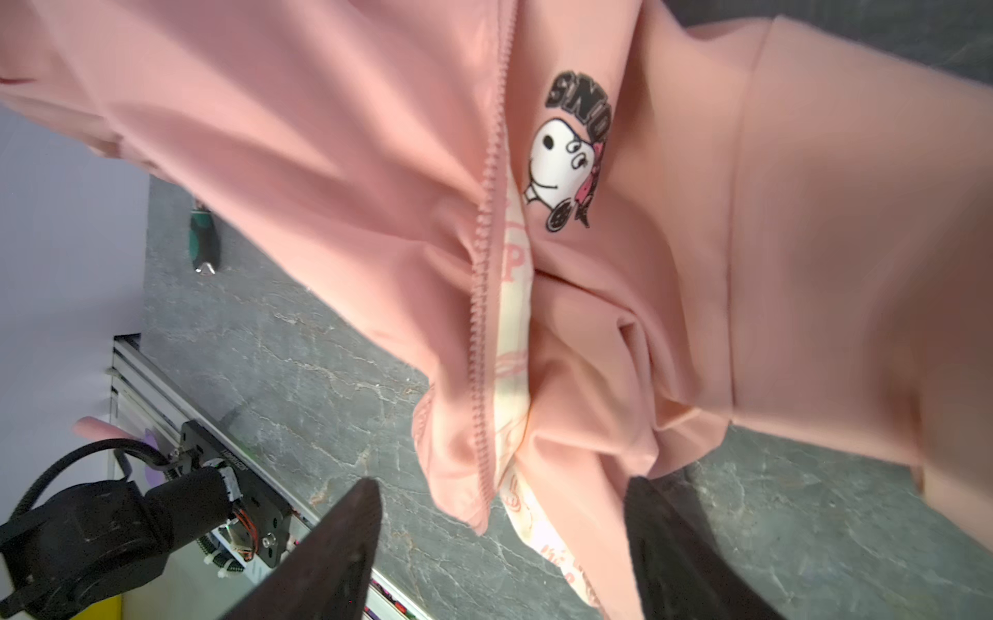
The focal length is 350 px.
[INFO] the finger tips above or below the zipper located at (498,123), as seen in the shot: below
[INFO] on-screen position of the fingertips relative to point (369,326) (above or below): below
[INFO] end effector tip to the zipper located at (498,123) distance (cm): 11
